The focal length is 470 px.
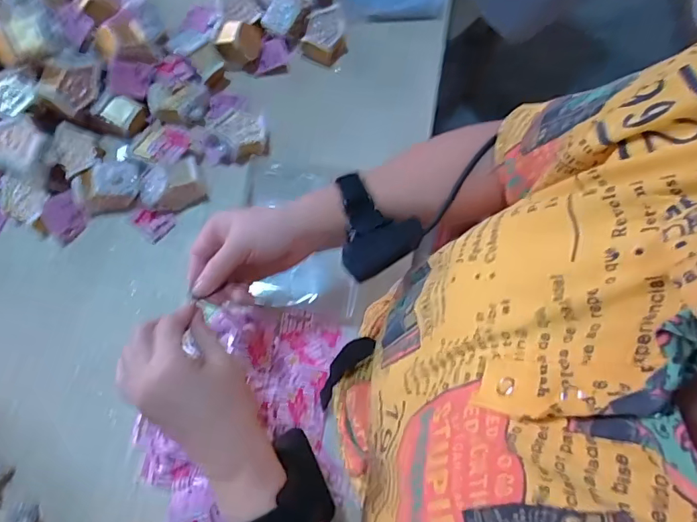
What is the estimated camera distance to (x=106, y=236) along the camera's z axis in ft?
2.032

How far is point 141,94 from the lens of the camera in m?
0.636

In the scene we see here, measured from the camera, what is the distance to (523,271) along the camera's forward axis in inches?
10.74

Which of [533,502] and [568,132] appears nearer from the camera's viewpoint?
[533,502]

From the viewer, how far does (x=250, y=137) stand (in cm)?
64.9

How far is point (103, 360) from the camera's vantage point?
0.600 metres

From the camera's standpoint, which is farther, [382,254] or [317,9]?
[317,9]

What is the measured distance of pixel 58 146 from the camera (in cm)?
59.2

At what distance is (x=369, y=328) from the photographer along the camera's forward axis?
0.503 metres

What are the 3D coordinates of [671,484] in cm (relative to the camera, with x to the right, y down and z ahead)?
(11.4, 7.9, 18.7)

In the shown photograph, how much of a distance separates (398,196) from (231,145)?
1.061 ft

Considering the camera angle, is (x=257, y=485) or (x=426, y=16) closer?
(x=257, y=485)

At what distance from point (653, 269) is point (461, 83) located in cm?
145.6

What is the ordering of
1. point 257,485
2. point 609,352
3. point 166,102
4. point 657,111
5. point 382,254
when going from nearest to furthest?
point 609,352, point 657,111, point 257,485, point 382,254, point 166,102

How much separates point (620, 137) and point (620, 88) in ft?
0.241

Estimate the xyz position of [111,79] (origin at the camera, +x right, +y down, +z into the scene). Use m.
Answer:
(-0.328, -0.251, 0.604)

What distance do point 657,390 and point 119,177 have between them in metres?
0.609

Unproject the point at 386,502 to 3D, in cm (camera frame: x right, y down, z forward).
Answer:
(2.3, 16.2, 33.2)

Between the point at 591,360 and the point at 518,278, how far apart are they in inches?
2.44

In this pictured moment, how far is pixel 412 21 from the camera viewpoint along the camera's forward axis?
2.590 feet

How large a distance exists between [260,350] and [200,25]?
54.0cm

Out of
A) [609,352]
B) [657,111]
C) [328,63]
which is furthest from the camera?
[328,63]

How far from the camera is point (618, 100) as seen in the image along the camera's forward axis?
295mm
